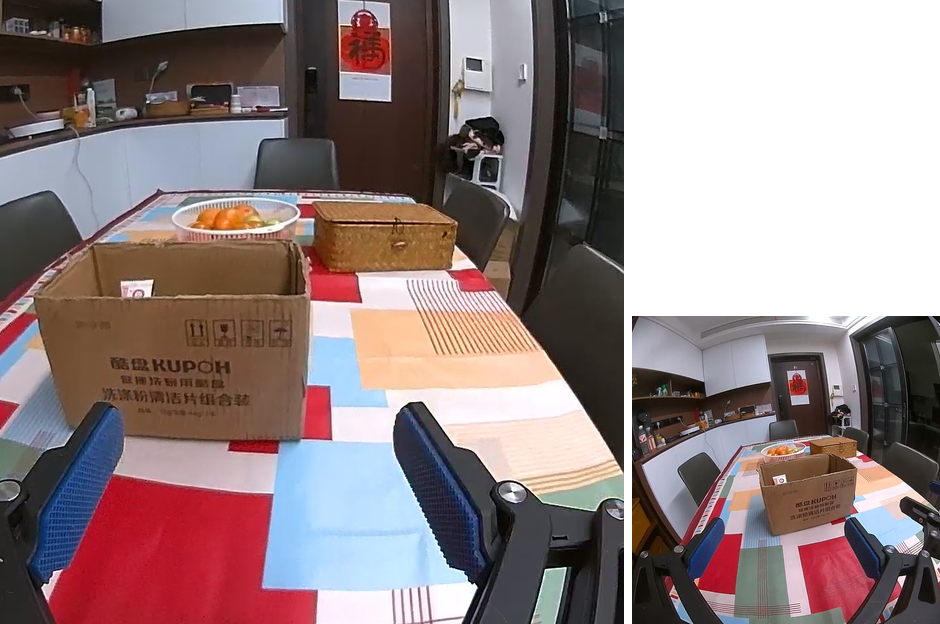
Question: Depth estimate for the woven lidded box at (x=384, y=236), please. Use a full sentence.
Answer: The woven lidded box at (x=384, y=236) is at a depth of 2.4 feet.

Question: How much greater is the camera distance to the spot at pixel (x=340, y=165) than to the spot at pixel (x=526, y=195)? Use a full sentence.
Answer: The spot at pixel (x=340, y=165) sits deeper in the scene than the spot at pixel (x=526, y=195), by 2.3 feet.

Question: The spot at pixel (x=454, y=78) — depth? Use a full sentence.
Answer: The spot at pixel (x=454, y=78) appears at a camera distance of 6.9 feet.

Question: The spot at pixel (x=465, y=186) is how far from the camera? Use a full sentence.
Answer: Measured from the camera, the spot at pixel (x=465, y=186) is 3.4 feet away.

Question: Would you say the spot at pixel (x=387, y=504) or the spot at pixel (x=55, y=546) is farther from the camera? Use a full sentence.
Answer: Given the spot at pixel (x=387, y=504) and the spot at pixel (x=55, y=546), the farther one from the lens is the spot at pixel (x=387, y=504).

